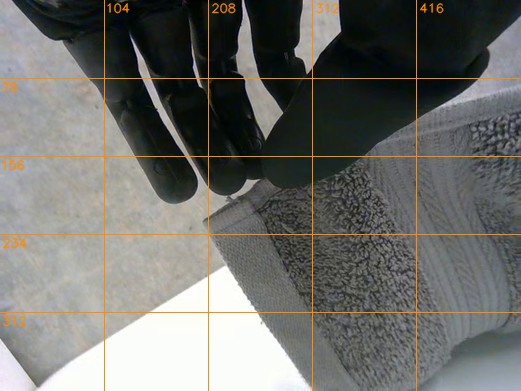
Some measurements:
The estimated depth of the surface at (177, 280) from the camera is 62 centimeters.
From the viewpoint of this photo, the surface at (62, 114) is 55 centimeters away.
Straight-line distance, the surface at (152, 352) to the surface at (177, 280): 17 centimeters.
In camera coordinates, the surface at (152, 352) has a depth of 47 centimeters.
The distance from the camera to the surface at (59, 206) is 56 centimeters.
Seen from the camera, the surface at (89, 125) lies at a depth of 57 centimeters.
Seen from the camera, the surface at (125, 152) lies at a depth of 59 centimeters.
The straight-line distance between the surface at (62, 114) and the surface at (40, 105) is 4 centimeters.
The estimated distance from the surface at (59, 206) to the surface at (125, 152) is 15 centimeters.
